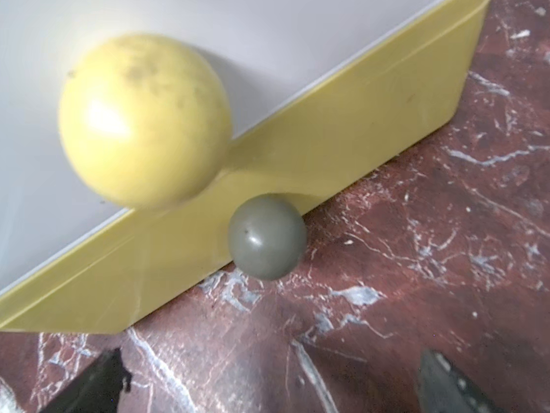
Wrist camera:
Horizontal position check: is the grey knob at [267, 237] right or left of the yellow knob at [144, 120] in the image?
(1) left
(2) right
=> (2) right
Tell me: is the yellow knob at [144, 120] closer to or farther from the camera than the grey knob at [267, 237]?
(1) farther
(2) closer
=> (2) closer
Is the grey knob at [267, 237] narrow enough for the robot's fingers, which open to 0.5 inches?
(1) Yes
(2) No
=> (2) No
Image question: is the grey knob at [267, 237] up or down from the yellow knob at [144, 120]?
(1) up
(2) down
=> (2) down
